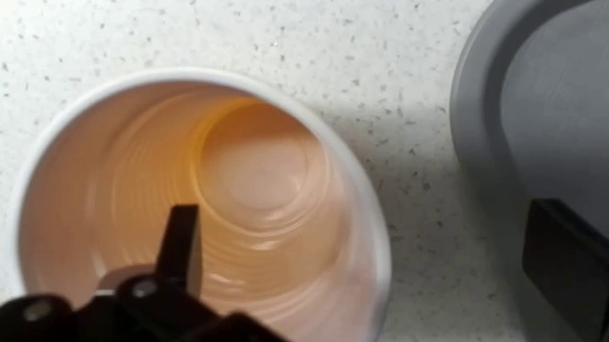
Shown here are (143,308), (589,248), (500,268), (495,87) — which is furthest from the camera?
(500,268)

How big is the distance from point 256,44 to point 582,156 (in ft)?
0.442

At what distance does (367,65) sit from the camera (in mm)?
245

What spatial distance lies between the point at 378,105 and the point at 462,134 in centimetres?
3.6

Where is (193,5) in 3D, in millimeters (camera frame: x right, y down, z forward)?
(-46, -68, 245)

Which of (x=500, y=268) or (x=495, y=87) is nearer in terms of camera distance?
(x=495, y=87)

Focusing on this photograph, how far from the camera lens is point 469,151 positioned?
0.767 ft

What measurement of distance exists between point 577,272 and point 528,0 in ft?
0.377

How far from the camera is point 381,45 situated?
244 mm

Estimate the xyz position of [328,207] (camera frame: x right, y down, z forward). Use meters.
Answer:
(0.009, 0.014, 0.241)

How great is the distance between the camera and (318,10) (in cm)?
24.3

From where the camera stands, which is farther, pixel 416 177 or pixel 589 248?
pixel 416 177

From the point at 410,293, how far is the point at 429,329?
18 mm

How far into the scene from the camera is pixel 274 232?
9.83 inches

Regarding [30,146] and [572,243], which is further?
[30,146]

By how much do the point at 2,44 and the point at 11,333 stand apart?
0.196 metres

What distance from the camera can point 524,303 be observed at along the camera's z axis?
24.8cm

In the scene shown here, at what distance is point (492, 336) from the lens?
0.264m

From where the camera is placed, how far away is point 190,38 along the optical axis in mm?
248

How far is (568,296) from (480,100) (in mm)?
98

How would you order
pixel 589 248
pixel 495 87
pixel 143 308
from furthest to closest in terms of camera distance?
pixel 495 87
pixel 589 248
pixel 143 308

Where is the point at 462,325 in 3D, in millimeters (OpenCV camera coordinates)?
(66, 65, 264)

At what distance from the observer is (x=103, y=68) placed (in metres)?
0.253
